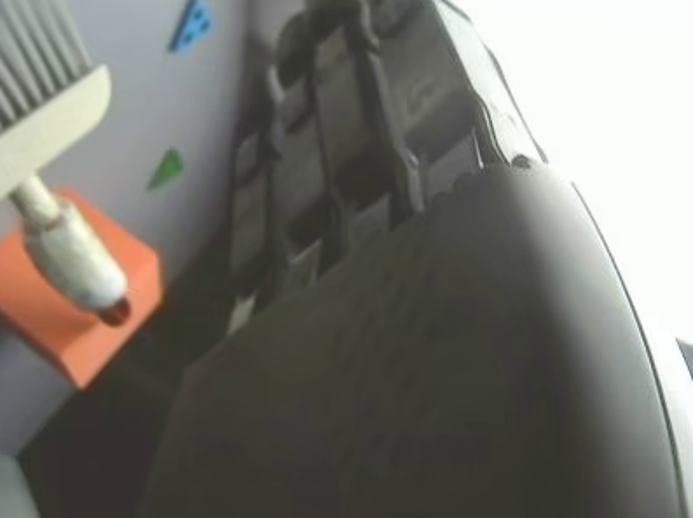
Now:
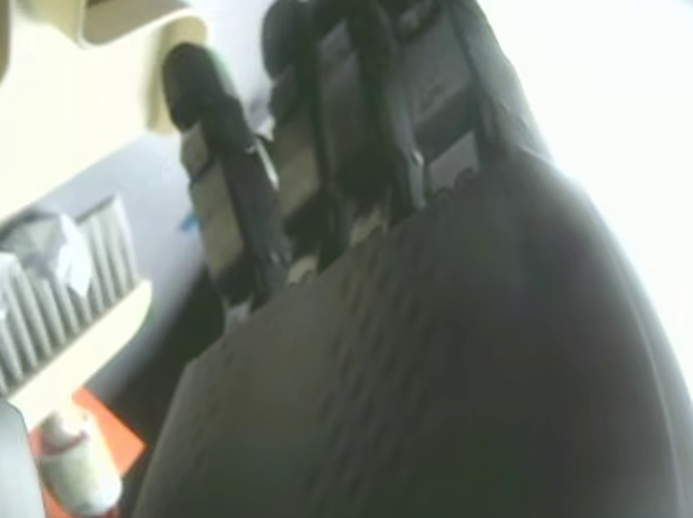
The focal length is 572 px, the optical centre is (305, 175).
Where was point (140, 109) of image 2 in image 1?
out of view
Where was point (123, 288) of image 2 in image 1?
[72, 70]
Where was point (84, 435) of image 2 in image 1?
[66, 219]
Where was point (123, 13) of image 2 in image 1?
out of view
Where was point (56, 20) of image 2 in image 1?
out of view
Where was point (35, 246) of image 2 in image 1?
out of view
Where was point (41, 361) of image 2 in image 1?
out of view
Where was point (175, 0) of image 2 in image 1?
out of view
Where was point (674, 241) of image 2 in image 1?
out of view
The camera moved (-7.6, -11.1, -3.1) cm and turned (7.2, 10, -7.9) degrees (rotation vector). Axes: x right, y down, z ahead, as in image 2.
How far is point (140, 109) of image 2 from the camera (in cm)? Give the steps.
Same point in image 1: out of view, so can't triangulate
Depth ≈ 27.4 cm
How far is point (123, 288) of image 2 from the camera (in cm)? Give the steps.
Same point in image 1: (72, 70)
Lens distortion: small
Without the rotation = (72, 70) rotated by (-7.2, -10, 7.9) degrees = (-35, 97)
Parallax in y = 97 - 288 = -191 px
Pixels from centre = 97 - 175 = -78 px
Depth = (focal length · move down - pixels from centre · move ahead) / parallax = (572 · (-11.1) - (-78) · (-3.1)) / (-191) = (-6349.2 - 241.8) / (-191) = -6591 / (-191) = 34.5 cm
